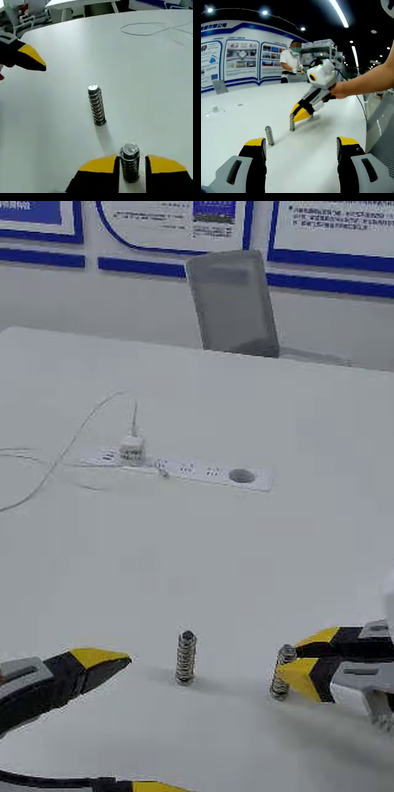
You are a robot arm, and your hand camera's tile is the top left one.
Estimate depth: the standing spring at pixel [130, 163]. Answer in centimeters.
11.6 centimeters
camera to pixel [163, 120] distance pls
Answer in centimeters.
19.7 centimeters
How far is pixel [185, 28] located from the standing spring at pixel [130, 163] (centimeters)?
57.3 centimeters
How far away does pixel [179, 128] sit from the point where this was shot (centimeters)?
18.2 centimeters
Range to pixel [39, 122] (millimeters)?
230 millimeters
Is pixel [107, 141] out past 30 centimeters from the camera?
no
